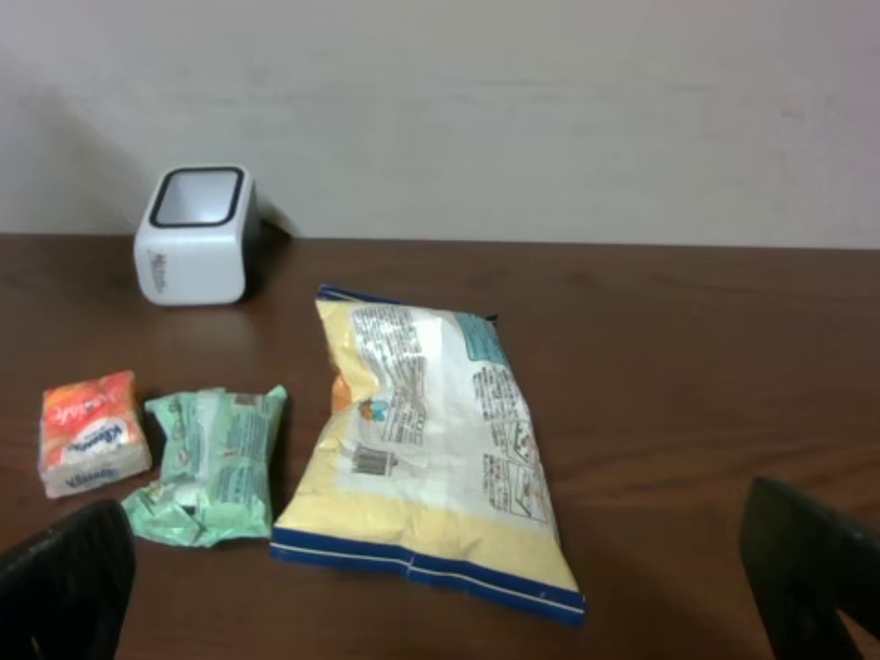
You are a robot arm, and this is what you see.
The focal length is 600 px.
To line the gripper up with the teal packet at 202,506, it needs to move 4 in to the left.
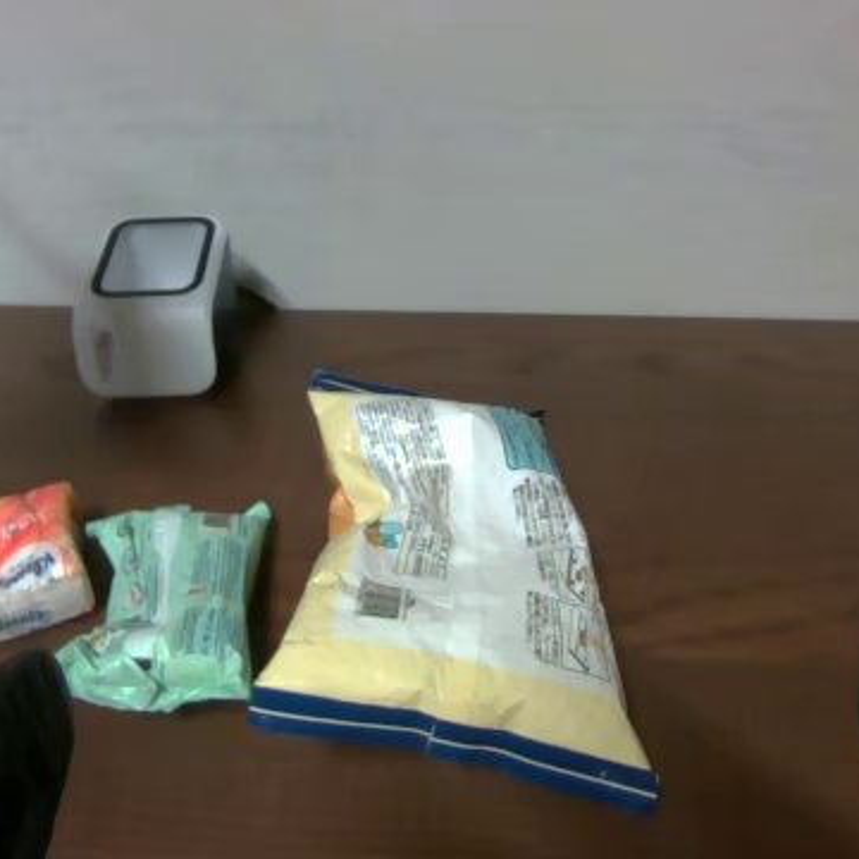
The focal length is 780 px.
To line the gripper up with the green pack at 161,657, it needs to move 4 in to the left.
